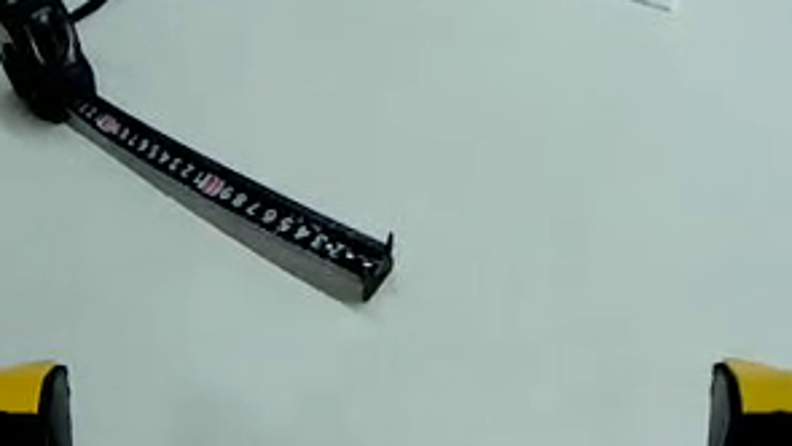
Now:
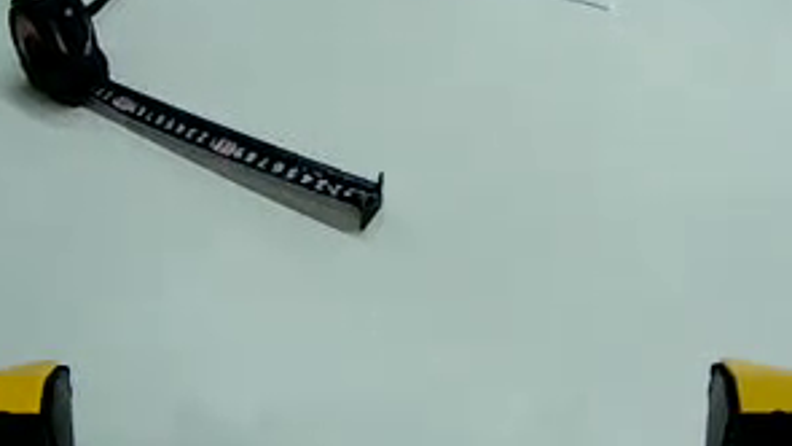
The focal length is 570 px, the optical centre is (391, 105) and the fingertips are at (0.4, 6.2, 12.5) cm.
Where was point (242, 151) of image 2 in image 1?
[230, 192]
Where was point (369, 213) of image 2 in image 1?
[375, 280]
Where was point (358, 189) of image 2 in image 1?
[363, 252]
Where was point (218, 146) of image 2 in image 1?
[204, 183]
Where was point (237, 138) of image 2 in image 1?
[225, 175]
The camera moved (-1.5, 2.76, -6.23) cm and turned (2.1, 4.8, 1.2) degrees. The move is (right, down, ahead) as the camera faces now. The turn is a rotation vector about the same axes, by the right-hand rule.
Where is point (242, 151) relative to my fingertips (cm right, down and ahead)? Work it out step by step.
Same point in image 1: (230, 192)
Lens distortion: small
With the camera's turn undone = (230, 192) rotated by (-2.1, -4.8, -1.2) degrees = (178, 220)
Shift in y = 220 - 151 = 69 px
Pixels from centre = 220 - 105 = 115 px
Depth = (focal length × move down - pixels from centre × move ahead) / shift = (570 × 2.76 - 115 × (-6.23)) / 69 = (1573.2 - (-716.45)) / 69 = 2289.65 / 69 = 33.2 cm
Right of the camera ≈ -8.9 cm
Down from the camera ≈ 2.8 cm
Offset = (right, down, depth) - fingertips = (-8.9, 2.8, 33.2) - (0.4, 6.2, 12.5) = (-9.3, -3.4, 20.7) cm
Would closing now pinch that exact spot? no
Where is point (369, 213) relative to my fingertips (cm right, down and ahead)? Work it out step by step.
Same point in image 1: (375, 280)
Lens distortion: small
With the camera's turn undone = (375, 280) rotated by (-2.1, -4.8, -1.2) degrees = (330, 305)
Shift in y = 305 - 213 = 92 px
Pixels from centre = 305 - 105 = 200 px
Depth = (focal length × move down - pixels from centre × move ahead) / shift = (570 × 2.76 - 200 × (-6.23)) / 92 = (1573.2 - (-1246)) / 92 = 2819.2 / 92 = 30.6 cm
Right of the camera = (x - centre x) × depth / focal length = (369 - 391) × 30.6 / 570 = -1.2 cm
Down from the camera = (y - centre y) × depth / focal length = (213 - 105) × 30.6 / 570 = 5.8 cm
Offset = (right, down, depth) - fingertips = (-1.2, 5.8, 30.6) - (0.4, 6.2, 12.5) = (-1.6, -0.4, 18.1) cm
Would closing now pinch that exact spot? no
